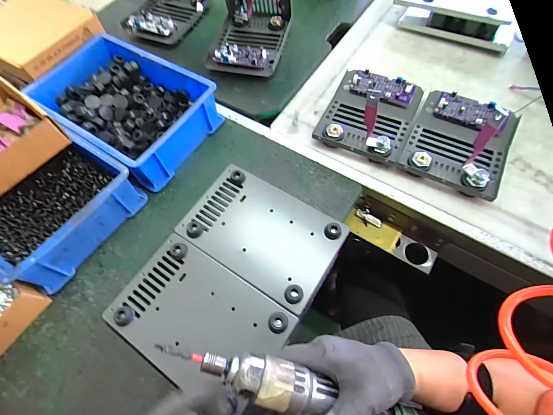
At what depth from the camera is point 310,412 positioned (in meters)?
0.276

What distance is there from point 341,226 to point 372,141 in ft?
0.563

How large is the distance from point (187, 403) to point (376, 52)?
0.733 metres

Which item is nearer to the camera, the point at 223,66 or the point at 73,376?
the point at 73,376

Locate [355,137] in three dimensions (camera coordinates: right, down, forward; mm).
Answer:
(143, -126, 542)

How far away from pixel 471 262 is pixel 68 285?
639mm

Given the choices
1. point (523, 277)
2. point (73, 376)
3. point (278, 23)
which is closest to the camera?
point (73, 376)

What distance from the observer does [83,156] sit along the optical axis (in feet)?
1.622

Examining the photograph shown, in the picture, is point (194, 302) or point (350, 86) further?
point (350, 86)

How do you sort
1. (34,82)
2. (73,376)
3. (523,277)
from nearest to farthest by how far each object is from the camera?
(73,376)
(523,277)
(34,82)

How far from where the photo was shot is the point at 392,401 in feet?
0.893

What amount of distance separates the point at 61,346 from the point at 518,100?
0.872 metres

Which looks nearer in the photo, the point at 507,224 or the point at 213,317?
the point at 213,317

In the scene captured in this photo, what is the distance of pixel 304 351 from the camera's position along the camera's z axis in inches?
11.76

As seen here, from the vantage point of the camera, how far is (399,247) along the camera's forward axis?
0.527 meters

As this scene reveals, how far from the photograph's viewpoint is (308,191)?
50.4 centimetres

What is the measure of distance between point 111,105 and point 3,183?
21.6cm

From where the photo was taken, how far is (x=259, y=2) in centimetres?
68.4

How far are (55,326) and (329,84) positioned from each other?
2.089ft

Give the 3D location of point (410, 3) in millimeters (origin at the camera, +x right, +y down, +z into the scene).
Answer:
(294, -447, 659)

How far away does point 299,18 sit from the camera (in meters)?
0.728

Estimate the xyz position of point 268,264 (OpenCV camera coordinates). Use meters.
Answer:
(-0.011, 0.083, 0.438)

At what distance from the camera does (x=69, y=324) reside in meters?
0.423
